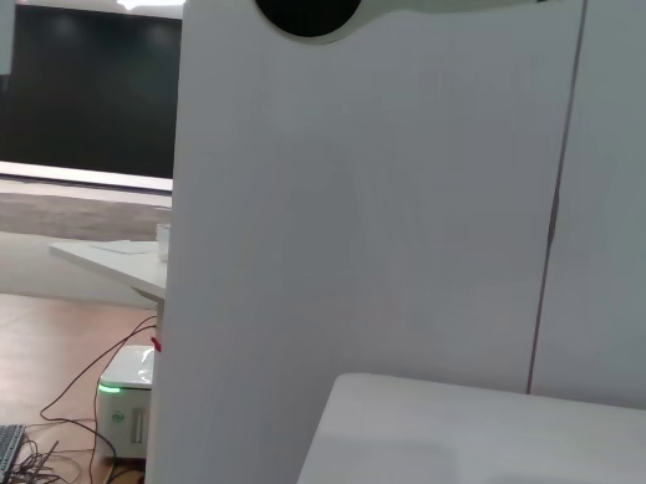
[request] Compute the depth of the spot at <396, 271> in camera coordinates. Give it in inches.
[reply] I'd estimate 29.2 in.
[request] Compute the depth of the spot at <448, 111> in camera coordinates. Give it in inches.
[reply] I'd estimate 28.0 in.
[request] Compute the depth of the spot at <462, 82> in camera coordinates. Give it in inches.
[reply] I'd estimate 27.8 in.
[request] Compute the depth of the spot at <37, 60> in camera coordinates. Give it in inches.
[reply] I'd estimate 170.4 in.
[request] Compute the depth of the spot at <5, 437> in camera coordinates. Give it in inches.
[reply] I'd estimate 80.5 in.
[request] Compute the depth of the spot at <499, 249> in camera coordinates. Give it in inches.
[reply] I'd estimate 28.6 in.
